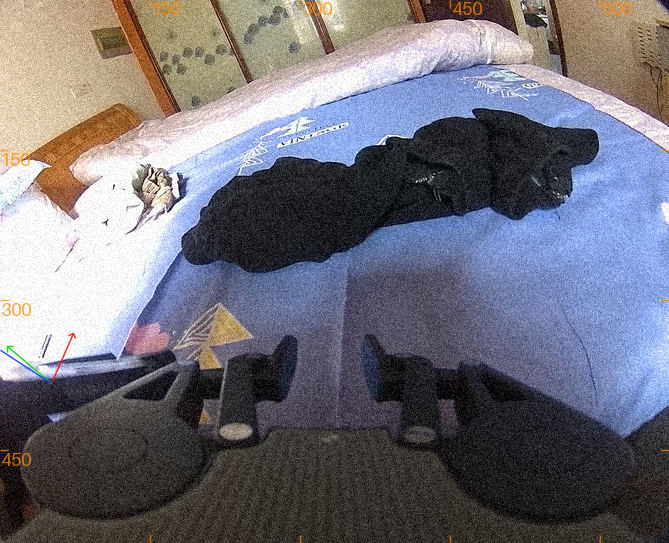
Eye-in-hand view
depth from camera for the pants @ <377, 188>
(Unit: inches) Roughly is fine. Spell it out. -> Ten inches.
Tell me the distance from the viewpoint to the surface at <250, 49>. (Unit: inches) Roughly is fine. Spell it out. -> Sixty-eight inches.
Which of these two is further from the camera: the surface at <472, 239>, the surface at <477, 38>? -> The surface at <477, 38>.
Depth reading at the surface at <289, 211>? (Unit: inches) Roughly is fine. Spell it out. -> Eleven inches.
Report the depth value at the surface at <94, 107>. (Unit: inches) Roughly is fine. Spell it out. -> Fifty-one inches.
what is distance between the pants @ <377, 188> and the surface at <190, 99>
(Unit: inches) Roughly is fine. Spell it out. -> Ninety-four inches.
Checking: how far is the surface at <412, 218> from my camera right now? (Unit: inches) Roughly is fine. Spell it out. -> Eleven inches.
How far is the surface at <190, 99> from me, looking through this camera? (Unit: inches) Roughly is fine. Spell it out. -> Seventy-seven inches.
